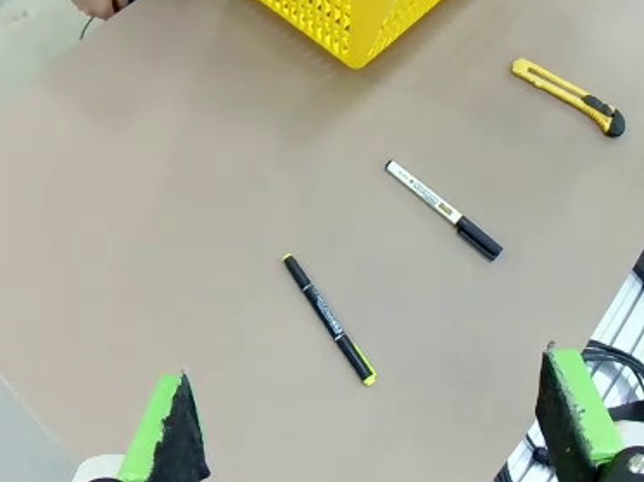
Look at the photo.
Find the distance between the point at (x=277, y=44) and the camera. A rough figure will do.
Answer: Around 25 inches
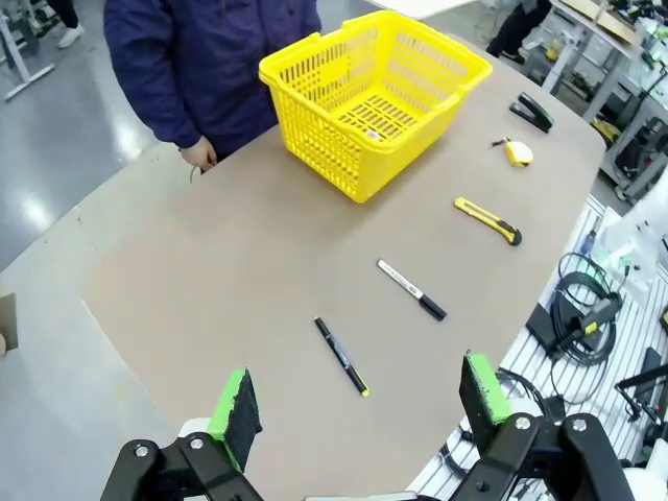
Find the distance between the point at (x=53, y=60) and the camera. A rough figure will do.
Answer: Around 88 inches
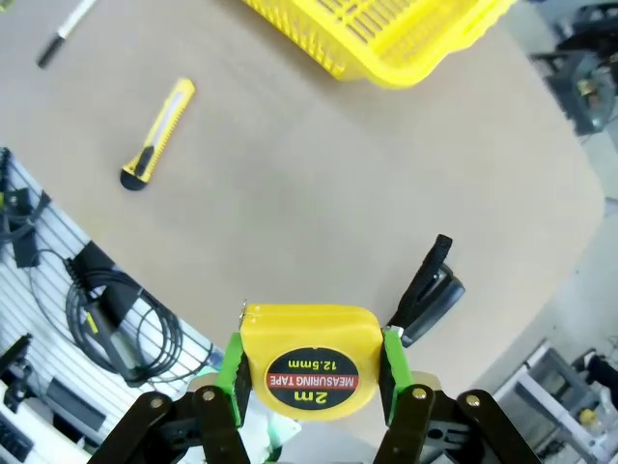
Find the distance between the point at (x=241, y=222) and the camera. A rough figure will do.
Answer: Around 16 inches
